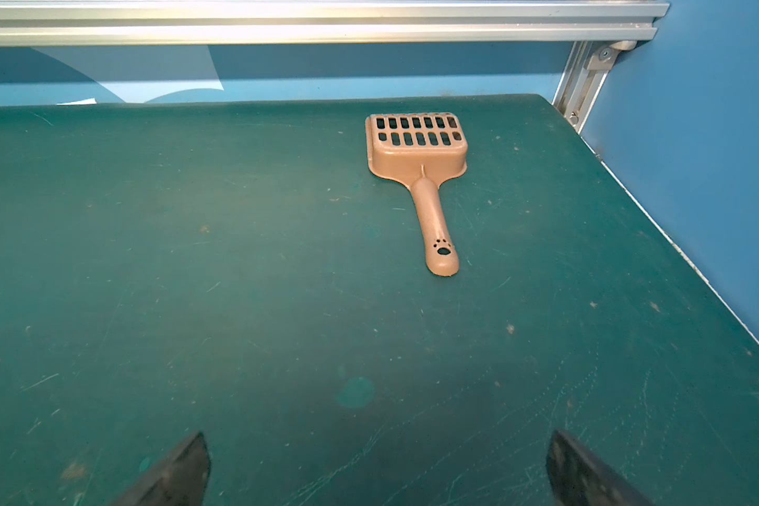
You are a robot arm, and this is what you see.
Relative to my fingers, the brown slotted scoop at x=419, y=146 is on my right.
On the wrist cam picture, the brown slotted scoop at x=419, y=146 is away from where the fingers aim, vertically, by 3.7 cm up.
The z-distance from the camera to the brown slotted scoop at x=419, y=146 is 30.6 cm.
